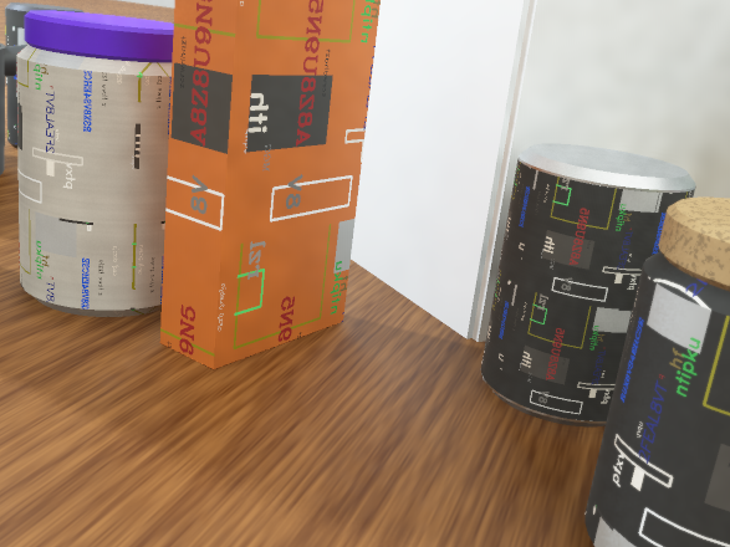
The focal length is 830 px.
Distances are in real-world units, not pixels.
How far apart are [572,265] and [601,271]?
1.1cm

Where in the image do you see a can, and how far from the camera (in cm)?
[573,276], 33.5 cm

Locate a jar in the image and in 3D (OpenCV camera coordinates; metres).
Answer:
(93,160), at (-0.123, -0.051, 0.378)

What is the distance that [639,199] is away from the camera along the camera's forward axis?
1.057ft

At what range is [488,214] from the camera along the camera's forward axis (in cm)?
41.6

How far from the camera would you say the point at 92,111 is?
371 millimetres

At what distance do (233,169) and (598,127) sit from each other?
0.195m

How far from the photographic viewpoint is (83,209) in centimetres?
38.5

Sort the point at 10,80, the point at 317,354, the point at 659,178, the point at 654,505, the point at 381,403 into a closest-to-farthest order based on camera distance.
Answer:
the point at 654,505
the point at 659,178
the point at 381,403
the point at 317,354
the point at 10,80

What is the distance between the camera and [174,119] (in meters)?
0.352

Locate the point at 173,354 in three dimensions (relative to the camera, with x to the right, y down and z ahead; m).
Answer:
(-0.087, 0.037, 0.378)

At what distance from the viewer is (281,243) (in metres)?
0.380

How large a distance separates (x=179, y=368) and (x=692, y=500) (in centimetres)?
21.9

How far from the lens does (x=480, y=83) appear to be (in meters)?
0.416

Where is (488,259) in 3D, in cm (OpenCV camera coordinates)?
(6.3, -0.7, 42.4)

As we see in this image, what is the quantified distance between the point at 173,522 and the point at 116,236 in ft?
0.558

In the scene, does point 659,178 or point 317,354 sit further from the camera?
point 317,354

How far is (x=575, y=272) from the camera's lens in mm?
334

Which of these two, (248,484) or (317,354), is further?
(317,354)
